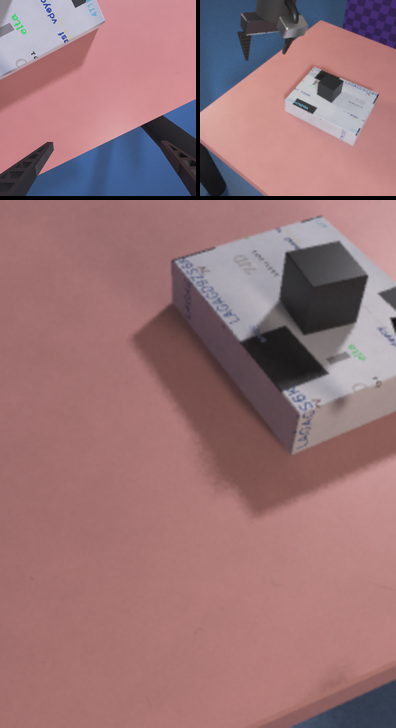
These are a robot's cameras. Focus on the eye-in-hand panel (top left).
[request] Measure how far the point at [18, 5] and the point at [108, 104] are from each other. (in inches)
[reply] Best guess: 5.4in.
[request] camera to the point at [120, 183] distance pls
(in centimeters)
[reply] The camera is 128.9cm from the point at [120, 183].
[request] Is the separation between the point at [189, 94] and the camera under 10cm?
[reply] no
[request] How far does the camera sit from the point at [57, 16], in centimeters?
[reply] Around 12.1cm.
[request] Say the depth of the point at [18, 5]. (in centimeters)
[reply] Maybe 11.5cm.
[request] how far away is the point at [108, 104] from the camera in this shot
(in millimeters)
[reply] I'd say 194mm.
